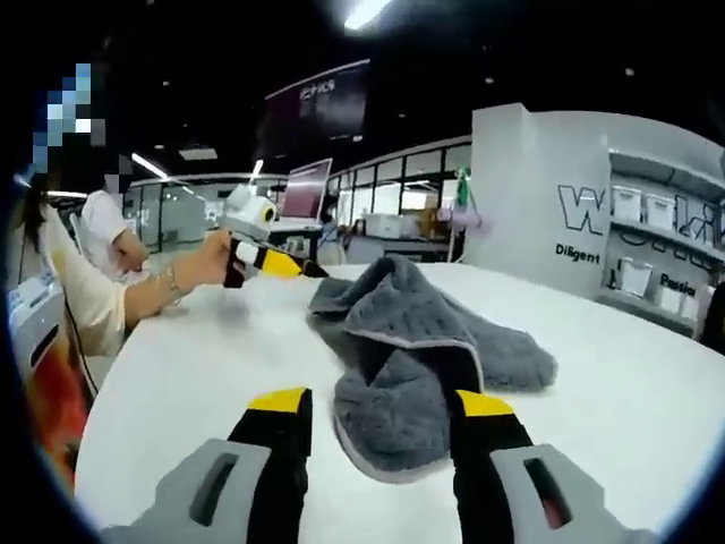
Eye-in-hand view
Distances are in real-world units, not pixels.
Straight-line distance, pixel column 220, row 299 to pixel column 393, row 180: 4846 millimeters.
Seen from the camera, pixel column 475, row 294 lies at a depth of 600 millimeters.
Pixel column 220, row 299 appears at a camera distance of 398 millimeters.
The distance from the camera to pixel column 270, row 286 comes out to 518 millimeters.
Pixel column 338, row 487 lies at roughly 108 millimeters from the camera.
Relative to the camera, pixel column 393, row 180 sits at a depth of 4679 millimeters.
